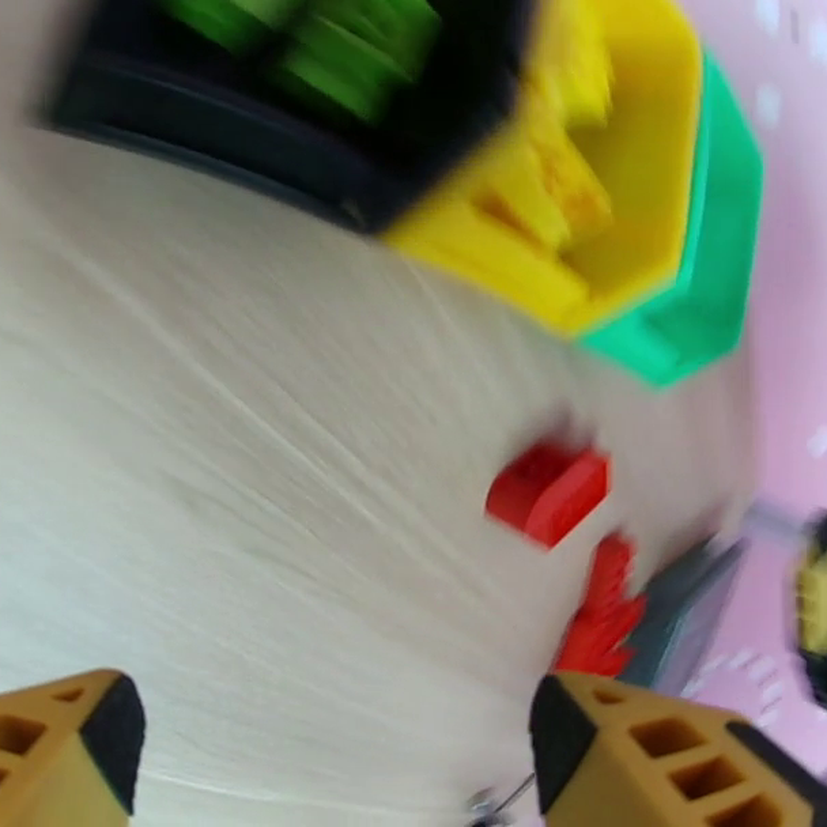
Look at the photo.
**Question:** Fingertips to the black bin @ (234, 138): how far (centimetres)? Number only.
**Answer:** 13.9

